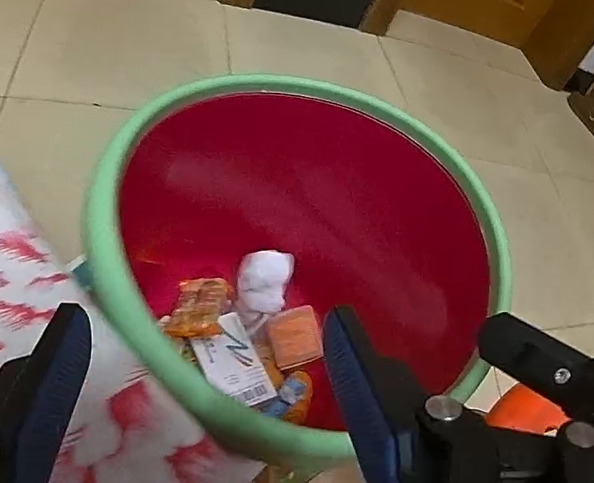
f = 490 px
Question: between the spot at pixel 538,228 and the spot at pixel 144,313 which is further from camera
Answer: spot at pixel 538,228

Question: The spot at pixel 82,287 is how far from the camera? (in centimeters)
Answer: 18.8

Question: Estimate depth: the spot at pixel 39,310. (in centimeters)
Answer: 17.0

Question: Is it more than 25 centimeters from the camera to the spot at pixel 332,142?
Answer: yes

